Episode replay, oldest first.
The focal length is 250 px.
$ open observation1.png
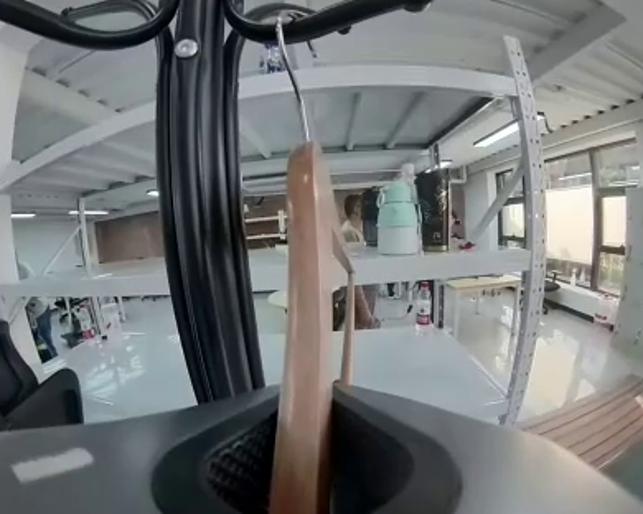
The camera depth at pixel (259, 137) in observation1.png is 81.1cm.
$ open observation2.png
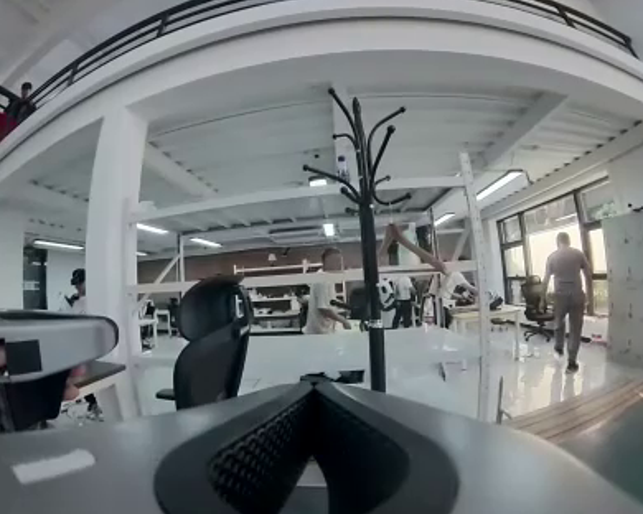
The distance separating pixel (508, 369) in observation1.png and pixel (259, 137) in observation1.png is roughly 284.3cm.
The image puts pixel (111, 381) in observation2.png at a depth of 82.8cm.
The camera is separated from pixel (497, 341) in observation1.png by 261.7cm.
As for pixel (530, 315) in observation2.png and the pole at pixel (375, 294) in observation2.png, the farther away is pixel (530, 315) in observation2.png.
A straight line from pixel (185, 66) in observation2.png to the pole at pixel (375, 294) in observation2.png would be 173.1cm long.
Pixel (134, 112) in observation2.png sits 134.8cm from the camera.
